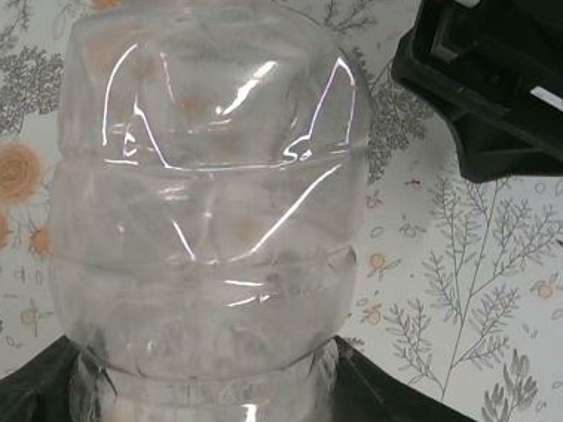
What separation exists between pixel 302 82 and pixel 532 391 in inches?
12.27

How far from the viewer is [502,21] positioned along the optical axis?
237 mm

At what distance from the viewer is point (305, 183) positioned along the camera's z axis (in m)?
0.091

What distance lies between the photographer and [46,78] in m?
0.392

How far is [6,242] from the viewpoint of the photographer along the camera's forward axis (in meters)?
0.360

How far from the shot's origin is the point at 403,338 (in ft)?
1.145

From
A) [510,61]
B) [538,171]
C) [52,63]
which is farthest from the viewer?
[52,63]

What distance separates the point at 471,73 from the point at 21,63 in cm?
29.8

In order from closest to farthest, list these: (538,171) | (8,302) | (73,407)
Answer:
1. (73,407)
2. (538,171)
3. (8,302)

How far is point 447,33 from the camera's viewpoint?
0.238 metres

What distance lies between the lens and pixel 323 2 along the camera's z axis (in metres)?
0.408

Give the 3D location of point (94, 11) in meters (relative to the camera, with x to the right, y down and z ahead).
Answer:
(-0.131, -0.140, 0.406)

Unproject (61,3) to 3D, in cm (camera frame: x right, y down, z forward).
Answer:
(-15.5, -14.6, 40.7)

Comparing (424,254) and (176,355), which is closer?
(176,355)

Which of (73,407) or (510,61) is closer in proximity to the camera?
(73,407)

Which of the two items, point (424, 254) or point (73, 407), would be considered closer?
point (73, 407)

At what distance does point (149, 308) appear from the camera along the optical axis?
86mm

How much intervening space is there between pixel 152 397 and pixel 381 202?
296 millimetres

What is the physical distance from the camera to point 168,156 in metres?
0.086

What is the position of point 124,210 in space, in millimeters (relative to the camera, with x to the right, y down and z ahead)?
(-24, 0, 85)

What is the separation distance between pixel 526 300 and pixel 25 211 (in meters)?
0.314

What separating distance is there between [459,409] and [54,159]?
295mm

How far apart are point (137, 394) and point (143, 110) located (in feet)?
0.147
